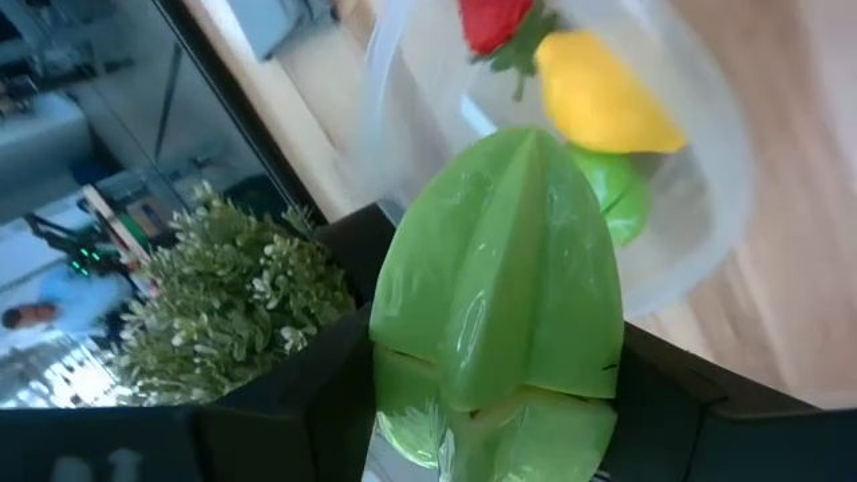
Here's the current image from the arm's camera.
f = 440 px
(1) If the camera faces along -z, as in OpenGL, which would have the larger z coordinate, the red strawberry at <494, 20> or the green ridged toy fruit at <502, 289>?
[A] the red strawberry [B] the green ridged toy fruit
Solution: [B]
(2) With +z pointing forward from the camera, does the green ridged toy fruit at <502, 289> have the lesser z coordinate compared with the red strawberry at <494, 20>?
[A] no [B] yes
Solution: [B]
